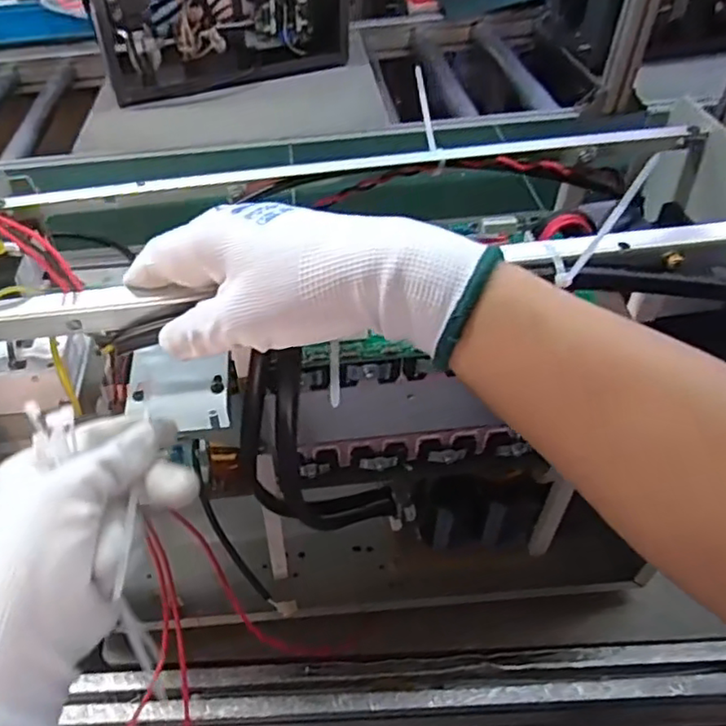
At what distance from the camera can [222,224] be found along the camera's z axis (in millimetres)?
265

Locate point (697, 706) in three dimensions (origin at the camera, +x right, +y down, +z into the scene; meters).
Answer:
(0.244, 0.257, 0.460)

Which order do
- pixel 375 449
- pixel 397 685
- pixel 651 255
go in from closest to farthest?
1. pixel 651 255
2. pixel 375 449
3. pixel 397 685

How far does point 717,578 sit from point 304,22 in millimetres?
1497

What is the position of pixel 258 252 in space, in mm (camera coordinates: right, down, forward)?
(-44, -42, 253)

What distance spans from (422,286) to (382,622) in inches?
13.76

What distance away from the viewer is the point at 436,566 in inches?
20.10

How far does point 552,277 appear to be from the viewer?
32.0 centimetres

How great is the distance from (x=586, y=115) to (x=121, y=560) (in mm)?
1216

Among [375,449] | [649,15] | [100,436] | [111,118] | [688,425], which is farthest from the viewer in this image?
[111,118]

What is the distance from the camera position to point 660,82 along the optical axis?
1210 mm

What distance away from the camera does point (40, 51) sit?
1697 millimetres

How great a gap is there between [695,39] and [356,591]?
145.2 cm

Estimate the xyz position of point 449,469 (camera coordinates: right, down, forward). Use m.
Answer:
(0.063, 0.085, 0.477)

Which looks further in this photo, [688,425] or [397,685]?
[397,685]

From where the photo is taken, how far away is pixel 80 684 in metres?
0.438

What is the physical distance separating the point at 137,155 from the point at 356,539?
910 millimetres

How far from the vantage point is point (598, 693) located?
0.456 meters

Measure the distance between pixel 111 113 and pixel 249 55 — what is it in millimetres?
341

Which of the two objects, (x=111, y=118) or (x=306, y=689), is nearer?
(x=306, y=689)

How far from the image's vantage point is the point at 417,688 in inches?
18.10

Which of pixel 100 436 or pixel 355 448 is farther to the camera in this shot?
pixel 355 448

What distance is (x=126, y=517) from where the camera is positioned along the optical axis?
0.855 ft
